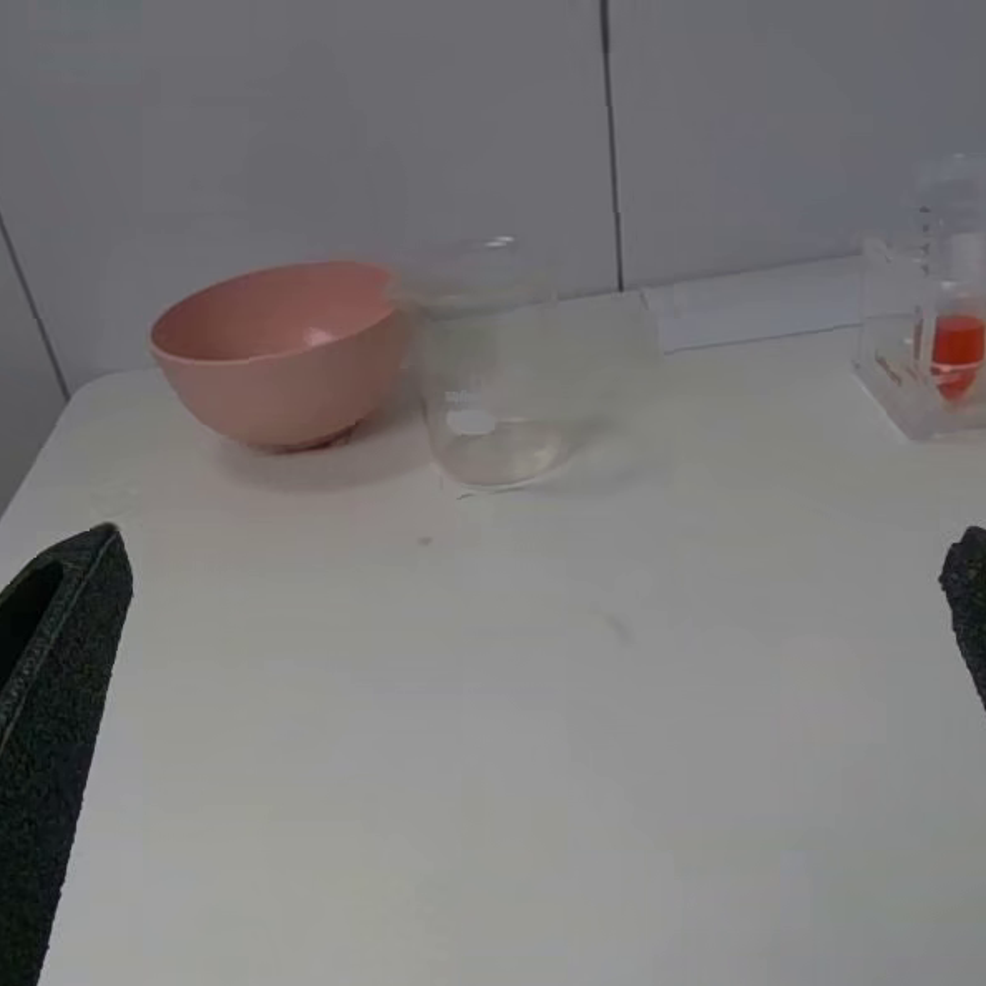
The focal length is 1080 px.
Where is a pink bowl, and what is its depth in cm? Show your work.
Location: (296, 379)
Endpoints: (178, 393), (401, 319)
Apparent span = √((401 - 178)² + (393 - 319)²) = 235 px
Physical span ≈ 12.6 cm
Distance = focal length × physical span / apparent span = 1080 × 12.6 / 235 = 57.9 cm
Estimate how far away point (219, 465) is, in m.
0.604
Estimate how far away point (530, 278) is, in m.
0.735
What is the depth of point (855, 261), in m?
0.678
